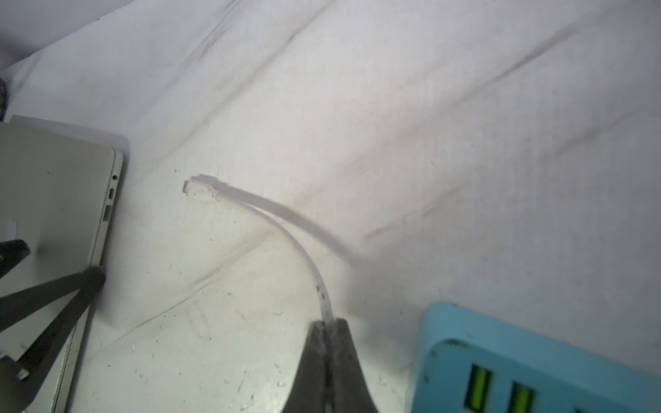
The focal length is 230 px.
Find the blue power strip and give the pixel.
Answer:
(518, 339)

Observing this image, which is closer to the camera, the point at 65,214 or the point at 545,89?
the point at 545,89

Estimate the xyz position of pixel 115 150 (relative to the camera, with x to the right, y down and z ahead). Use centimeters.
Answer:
(-17.7, -4.0, 19.3)

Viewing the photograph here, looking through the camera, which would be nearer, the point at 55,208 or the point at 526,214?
the point at 526,214

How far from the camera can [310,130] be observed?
0.128 meters

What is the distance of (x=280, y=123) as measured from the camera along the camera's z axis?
0.137 m

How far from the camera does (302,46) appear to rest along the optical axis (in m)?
0.137

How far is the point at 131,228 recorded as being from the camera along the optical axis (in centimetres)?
18.0

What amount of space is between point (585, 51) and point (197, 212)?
205mm

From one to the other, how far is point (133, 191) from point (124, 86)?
0.096 metres

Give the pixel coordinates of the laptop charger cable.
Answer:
(286, 228)

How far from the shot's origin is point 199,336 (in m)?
0.142

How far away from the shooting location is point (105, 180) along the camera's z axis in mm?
187

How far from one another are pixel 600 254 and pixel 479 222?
0.037 meters

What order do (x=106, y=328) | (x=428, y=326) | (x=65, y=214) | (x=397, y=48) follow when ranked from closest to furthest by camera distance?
(x=428, y=326), (x=397, y=48), (x=106, y=328), (x=65, y=214)

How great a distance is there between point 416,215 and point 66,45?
415 mm

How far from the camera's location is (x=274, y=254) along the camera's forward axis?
0.128 meters

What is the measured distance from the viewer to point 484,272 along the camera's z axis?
0.091 m

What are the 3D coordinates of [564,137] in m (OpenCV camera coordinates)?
(0.089, -0.022, 0.086)
